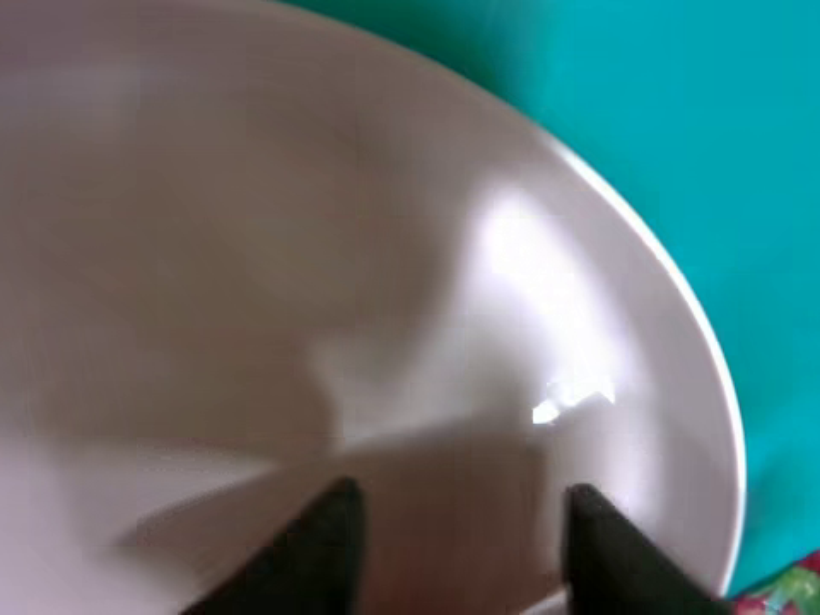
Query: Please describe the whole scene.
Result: A shiny, pale pinkish-grey dish with a curved rim fills most of the view, resting on a teal surface. Two dark gripper fingers poke in from the bottom edge, and a small bit of something red and green shows in the bottom right corner. Light reflects brightly off the dish, and the picture is rather blurry.
Query: How far does the pale pink plate at pixel (175, 222) sit from the gripper fingertips? Round it.
Result: around 0.06 metres
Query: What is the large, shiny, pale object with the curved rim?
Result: A plate or shallow dish
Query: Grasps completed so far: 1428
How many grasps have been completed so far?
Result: 1428 grasps have been completed so far.
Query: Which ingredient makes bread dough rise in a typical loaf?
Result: Yeast
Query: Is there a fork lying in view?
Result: No
